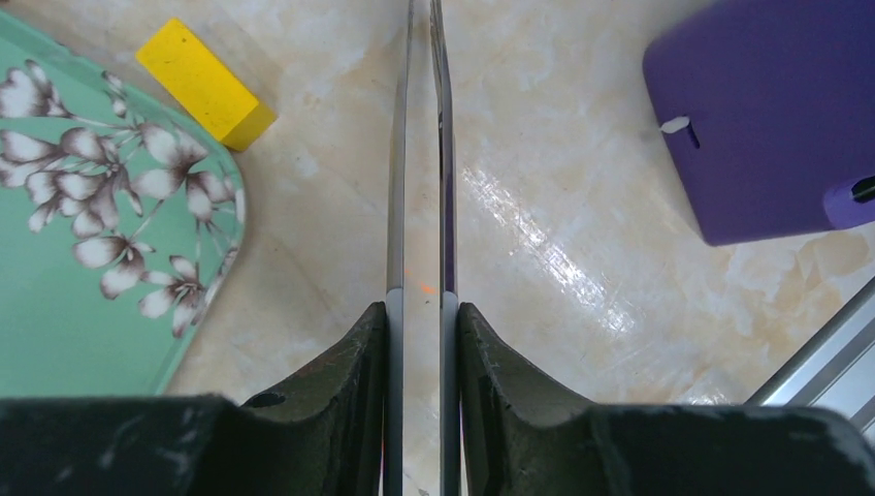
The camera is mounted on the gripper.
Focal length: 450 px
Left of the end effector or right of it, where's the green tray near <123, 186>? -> I'd say left.
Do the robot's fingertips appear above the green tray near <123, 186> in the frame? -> No.
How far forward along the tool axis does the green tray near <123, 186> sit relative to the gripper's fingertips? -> Looks like 7.6 cm.
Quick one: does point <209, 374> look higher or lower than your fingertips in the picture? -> Point <209, 374> is lower in the picture.
